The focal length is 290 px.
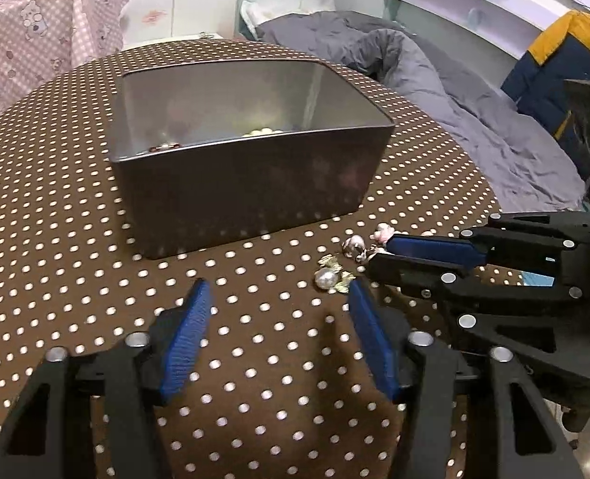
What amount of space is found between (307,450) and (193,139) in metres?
0.202

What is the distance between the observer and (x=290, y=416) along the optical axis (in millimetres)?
110

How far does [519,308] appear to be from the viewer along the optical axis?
0.085 meters

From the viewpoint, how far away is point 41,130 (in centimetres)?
18.1

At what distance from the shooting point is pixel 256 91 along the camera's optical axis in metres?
0.184

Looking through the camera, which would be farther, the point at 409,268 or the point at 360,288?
the point at 409,268

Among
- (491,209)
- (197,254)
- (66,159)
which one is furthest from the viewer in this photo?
(491,209)

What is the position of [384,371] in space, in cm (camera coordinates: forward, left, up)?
(7.4, -2.5, -3.7)

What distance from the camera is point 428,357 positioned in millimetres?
70

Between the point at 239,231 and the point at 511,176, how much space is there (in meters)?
0.808

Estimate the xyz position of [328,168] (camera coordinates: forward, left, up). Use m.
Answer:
(0.141, -0.017, 0.035)

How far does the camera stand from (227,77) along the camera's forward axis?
16.5 cm

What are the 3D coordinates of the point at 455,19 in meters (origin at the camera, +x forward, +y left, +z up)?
(1.184, -1.000, 1.276)

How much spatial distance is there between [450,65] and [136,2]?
5.146ft

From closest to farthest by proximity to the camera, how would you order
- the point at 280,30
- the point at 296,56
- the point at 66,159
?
the point at 66,159
the point at 296,56
the point at 280,30

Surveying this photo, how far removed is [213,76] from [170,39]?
1516mm

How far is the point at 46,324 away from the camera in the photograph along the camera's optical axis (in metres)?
0.103

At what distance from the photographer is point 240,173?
0.392ft

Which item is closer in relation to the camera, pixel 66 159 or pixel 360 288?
pixel 360 288

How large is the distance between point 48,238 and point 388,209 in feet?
0.734

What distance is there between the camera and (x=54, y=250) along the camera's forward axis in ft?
0.416

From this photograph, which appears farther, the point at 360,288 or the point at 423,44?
the point at 423,44

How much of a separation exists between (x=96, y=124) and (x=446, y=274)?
0.278m
